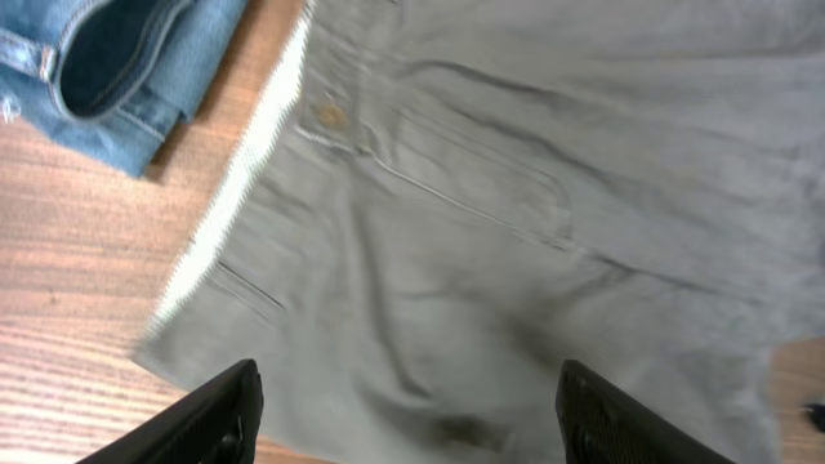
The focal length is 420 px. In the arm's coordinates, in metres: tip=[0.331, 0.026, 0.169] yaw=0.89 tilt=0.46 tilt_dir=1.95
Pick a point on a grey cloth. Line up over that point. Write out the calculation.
Grey cloth: pixel (534, 204)
Spot straight below the gripper: (344, 266)
Gap right in the image: about 0.137 m
Gap up in the image: about 0.043 m
Image right, in the arm's axes = (cos(yaw), sin(yaw)) = (cos(0.89), sin(0.89)) = (0.629, 0.777)
Image up, in the arm's axes = (-sin(yaw), cos(yaw)) = (-0.777, 0.629)
Move = gap right * image right + gap up * image up = 0.137 * (0.629, 0.777) + 0.043 * (-0.777, 0.629) = (0.053, 0.133) m
Goal = tip + move = (0.331, 0.026) + (0.053, 0.133) = (0.384, 0.159) m
Length of the move = sqrt(0.053^2 + 0.133^2) = 0.143 m
Lined up to begin with (within 0.02 m)? 0.143 >= 0.02, so no
